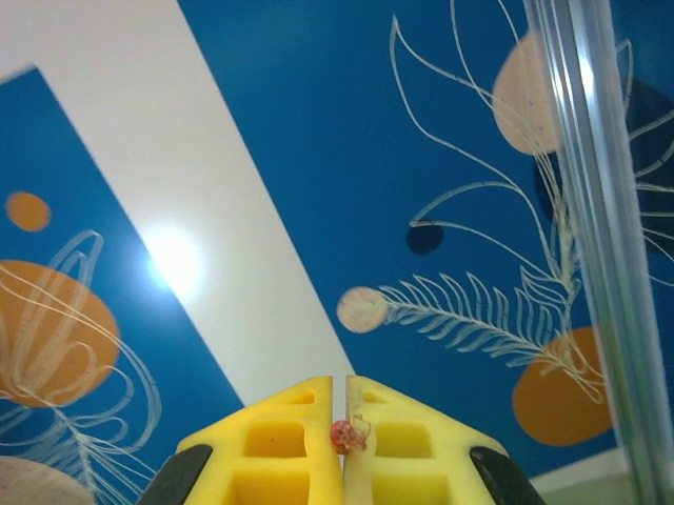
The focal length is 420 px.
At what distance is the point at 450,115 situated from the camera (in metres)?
0.35

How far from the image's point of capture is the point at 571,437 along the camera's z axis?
1.605ft

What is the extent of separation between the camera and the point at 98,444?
0.45 m

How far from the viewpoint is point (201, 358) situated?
420 millimetres

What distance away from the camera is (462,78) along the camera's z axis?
0.34m

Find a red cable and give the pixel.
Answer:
(348, 433)

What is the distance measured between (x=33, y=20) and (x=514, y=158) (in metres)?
0.41

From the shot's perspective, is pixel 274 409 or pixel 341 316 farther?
pixel 341 316

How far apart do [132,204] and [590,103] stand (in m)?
0.40

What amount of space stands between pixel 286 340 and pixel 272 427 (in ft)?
1.16

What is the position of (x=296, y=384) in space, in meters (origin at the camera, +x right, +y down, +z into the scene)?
(-0.042, 0.143, 0.448)

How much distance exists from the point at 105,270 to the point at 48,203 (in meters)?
0.07

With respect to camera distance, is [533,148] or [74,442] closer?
[533,148]

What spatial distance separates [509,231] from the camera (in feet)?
1.29

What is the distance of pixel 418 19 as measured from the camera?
0.33m

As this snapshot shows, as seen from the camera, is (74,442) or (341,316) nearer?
(341,316)

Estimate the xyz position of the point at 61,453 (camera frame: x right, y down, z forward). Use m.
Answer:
(-0.300, 0.221, 0.450)

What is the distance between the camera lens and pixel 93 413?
43.5 cm
